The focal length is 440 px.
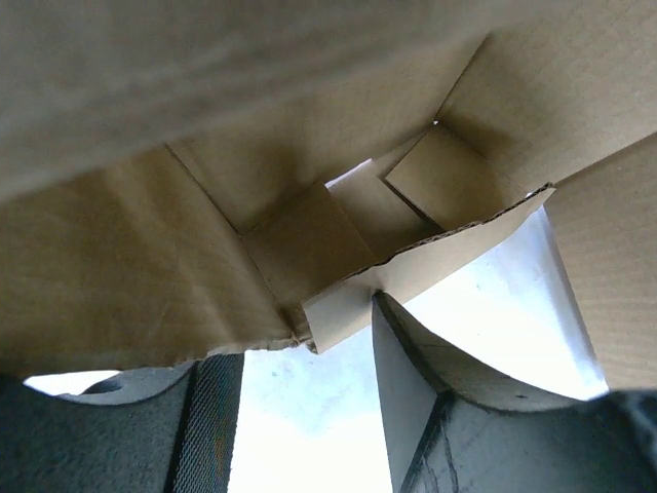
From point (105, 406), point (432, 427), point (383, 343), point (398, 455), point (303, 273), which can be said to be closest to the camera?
point (105, 406)

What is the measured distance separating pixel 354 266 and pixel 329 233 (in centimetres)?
1.6

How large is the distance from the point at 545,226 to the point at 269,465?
5.74 inches

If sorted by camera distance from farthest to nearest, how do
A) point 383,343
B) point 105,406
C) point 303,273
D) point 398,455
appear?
point 303,273, point 383,343, point 398,455, point 105,406

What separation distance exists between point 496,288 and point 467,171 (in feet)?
0.166

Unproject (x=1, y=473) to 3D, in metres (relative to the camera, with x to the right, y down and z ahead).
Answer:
(-0.027, 0.019, 0.036)

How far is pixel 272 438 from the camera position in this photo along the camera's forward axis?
16.6 centimetres

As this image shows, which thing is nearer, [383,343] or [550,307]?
[383,343]

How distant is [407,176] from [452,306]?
57 mm

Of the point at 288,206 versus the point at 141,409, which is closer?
the point at 141,409

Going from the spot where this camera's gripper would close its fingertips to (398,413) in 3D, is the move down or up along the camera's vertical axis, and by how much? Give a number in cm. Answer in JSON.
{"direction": "down", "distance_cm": 2.0}

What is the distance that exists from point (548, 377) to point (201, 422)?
15.1cm

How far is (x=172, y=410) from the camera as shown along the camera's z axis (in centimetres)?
6.8

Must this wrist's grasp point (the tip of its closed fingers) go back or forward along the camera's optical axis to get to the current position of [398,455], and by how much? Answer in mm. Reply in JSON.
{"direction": "back", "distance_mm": 44}

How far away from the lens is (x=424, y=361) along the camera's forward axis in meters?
0.091

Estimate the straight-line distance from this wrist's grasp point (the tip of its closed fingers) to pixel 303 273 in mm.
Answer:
24

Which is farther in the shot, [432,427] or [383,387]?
[383,387]

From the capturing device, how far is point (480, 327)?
0.588ft

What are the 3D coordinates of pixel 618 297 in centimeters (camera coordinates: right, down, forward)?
(11.8, 2.1, 18.4)

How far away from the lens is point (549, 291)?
7.28 inches

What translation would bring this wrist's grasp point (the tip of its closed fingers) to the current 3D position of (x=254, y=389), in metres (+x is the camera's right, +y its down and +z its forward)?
(-0.023, 0.035, 0.019)

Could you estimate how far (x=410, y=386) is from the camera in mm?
93

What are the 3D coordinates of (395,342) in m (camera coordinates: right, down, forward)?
(0.016, 0.023, 0.108)

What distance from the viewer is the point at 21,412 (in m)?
0.038

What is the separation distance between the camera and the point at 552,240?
0.613ft

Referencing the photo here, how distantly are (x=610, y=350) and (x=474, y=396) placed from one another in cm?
15.3

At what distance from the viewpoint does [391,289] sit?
0.152 metres
